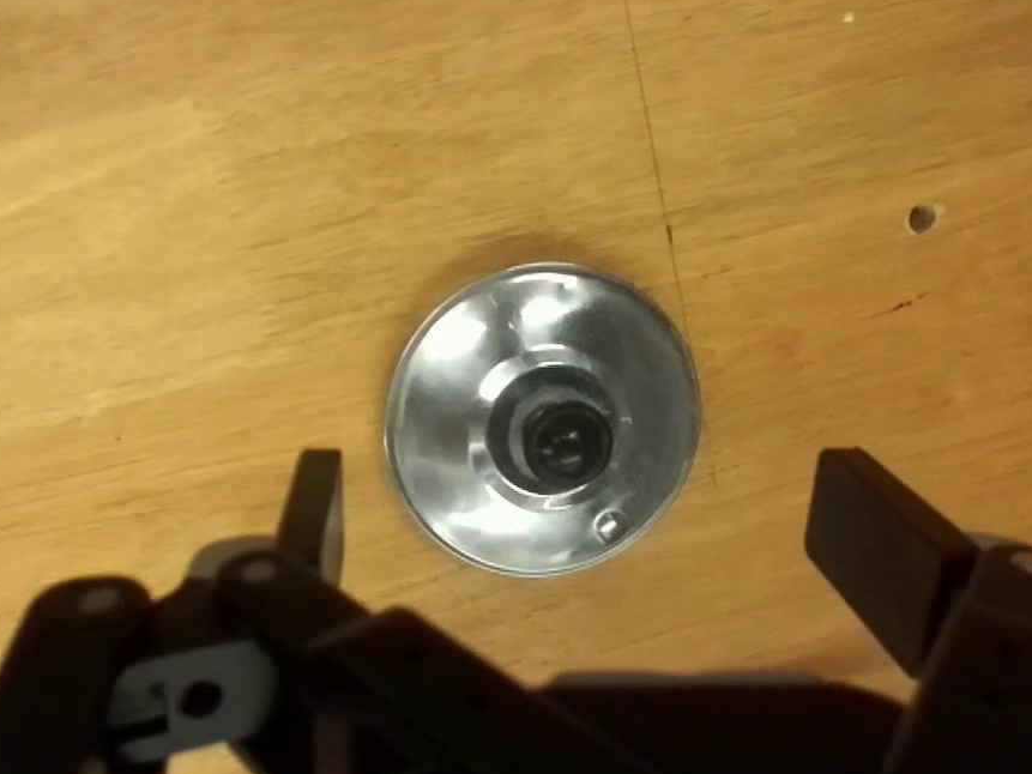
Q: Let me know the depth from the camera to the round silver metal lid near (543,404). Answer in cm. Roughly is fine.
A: Approximately 24 cm.
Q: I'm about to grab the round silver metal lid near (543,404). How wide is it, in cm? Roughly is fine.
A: About 9 cm, judging by the image.
